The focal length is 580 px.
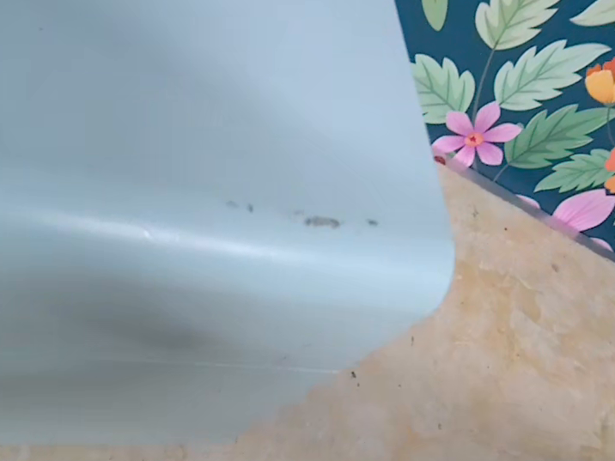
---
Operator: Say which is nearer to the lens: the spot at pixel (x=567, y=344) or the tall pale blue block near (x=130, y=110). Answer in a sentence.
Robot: Of the tall pale blue block near (x=130, y=110) and the spot at pixel (x=567, y=344), the one nearer the lens is the tall pale blue block near (x=130, y=110).
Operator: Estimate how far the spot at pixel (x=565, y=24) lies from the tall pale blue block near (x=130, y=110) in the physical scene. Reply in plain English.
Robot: Straight-line distance, the tall pale blue block near (x=130, y=110) to the spot at pixel (x=565, y=24): 37.9 centimeters.
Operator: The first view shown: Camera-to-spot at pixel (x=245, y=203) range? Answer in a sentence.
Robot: The camera's distance to the spot at pixel (x=245, y=203) comes out to 12.2 centimeters.
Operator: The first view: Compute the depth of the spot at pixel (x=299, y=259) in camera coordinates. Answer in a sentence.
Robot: Seen from the camera, the spot at pixel (x=299, y=259) lies at a depth of 12.8 centimeters.
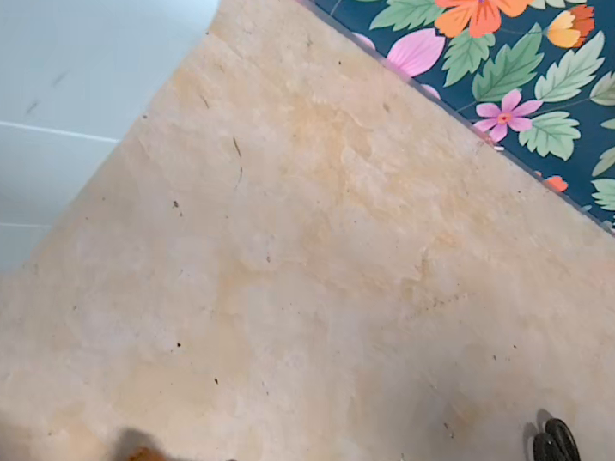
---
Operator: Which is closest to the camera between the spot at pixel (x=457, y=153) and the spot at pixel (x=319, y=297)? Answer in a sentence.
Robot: Comparing the spot at pixel (x=457, y=153) with the spot at pixel (x=319, y=297), the nearer to the camera is the spot at pixel (x=319, y=297).
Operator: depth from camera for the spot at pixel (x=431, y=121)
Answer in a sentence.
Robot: The range from the camera to the spot at pixel (x=431, y=121) is 51.2 centimeters.
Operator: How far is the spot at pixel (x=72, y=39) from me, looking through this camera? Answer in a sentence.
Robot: The spot at pixel (x=72, y=39) is at a depth of 11.5 centimeters.
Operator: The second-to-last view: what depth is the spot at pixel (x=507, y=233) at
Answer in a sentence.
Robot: The camera's distance to the spot at pixel (x=507, y=233) comes out to 46.4 centimeters.
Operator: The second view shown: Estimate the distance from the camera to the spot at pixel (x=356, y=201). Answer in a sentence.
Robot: The image puts the spot at pixel (x=356, y=201) at a depth of 40.4 centimeters.
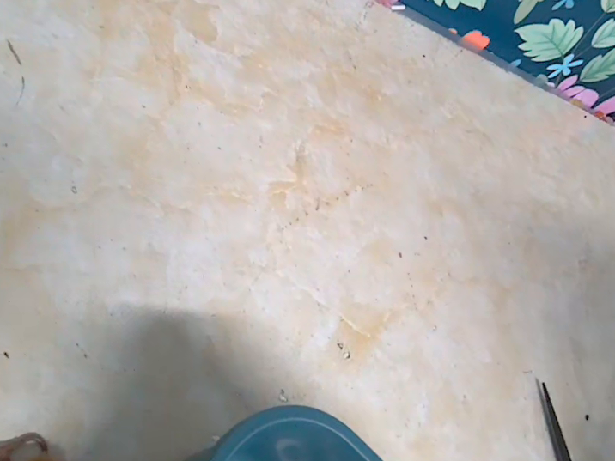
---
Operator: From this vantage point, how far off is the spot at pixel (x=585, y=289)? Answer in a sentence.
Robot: The spot at pixel (x=585, y=289) is at a depth of 55.3 centimeters.
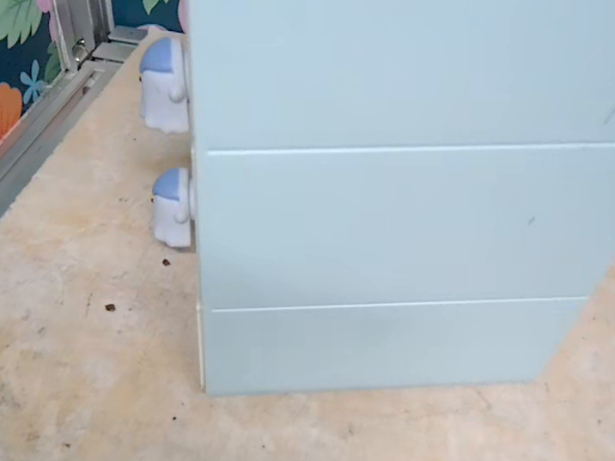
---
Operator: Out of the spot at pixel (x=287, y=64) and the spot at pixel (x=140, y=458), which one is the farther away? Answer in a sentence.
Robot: Checking the spot at pixel (x=287, y=64) against the spot at pixel (x=140, y=458), the farther from the camera turns out to be the spot at pixel (x=140, y=458).
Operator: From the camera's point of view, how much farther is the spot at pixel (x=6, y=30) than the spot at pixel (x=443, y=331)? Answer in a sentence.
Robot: Relative to the spot at pixel (x=443, y=331), the spot at pixel (x=6, y=30) is further back by 19.5 centimeters.
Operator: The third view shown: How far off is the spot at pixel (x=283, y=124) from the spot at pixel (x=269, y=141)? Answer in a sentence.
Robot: distance from the spot at pixel (x=269, y=141) to the spot at pixel (x=283, y=124) is roughly 1.9 centimeters
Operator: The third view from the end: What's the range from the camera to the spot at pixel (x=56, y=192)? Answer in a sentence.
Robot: The spot at pixel (x=56, y=192) sits 16.8 centimeters from the camera.
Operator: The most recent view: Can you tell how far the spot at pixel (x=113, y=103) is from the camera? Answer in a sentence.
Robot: The image puts the spot at pixel (x=113, y=103) at a depth of 40.5 centimeters.
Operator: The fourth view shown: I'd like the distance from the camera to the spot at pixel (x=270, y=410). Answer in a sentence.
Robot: The spot at pixel (x=270, y=410) is at a depth of 22.1 centimeters.
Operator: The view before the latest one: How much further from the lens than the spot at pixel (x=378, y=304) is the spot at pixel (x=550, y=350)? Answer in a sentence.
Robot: Relative to the spot at pixel (x=378, y=304), the spot at pixel (x=550, y=350) is further back by 11.3 centimeters.
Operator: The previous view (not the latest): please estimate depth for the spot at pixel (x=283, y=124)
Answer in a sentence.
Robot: The camera's distance to the spot at pixel (x=283, y=124) comes out to 36.8 centimeters.
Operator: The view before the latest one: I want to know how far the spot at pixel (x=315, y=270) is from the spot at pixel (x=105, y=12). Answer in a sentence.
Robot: distance from the spot at pixel (x=315, y=270) to the spot at pixel (x=105, y=12) is roughly 17.2 centimeters
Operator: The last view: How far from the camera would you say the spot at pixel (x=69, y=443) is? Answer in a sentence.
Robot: Seen from the camera, the spot at pixel (x=69, y=443) lies at a depth of 20.2 centimeters.
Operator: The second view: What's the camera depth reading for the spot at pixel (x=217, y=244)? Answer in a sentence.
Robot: The z-distance from the camera to the spot at pixel (x=217, y=244) is 30.8 centimeters.
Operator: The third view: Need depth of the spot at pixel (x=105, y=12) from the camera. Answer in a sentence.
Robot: From where the picture was taken, the spot at pixel (x=105, y=12) is about 31.1 centimeters away.
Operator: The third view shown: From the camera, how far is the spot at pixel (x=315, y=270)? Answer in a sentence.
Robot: In camera coordinates, the spot at pixel (x=315, y=270) has a depth of 34.0 centimeters.
